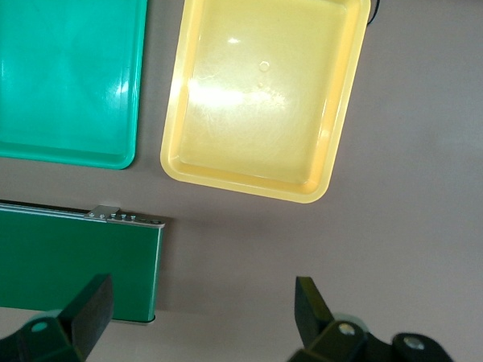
I want to know how far the yellow tray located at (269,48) is from the camera. I need it in centimetres. Use a full sentence. In this image, the depth of the yellow tray is roughly 47.8 centimeters.
For the yellow tray, what's the left/right correction for the gripper? I need it in centimetres. Use a full sentence. Relative to the jaws, the side-to-side position of the yellow tray is 7.8 centimeters right.
Up or down, and how much, to bring the fingers in line with the yellow tray in the wrist camera picture? I need it in centimetres. Use a full sentence. The gripper's vertical error to the yellow tray, expressed in its own frame, is 20.9 centimeters up.
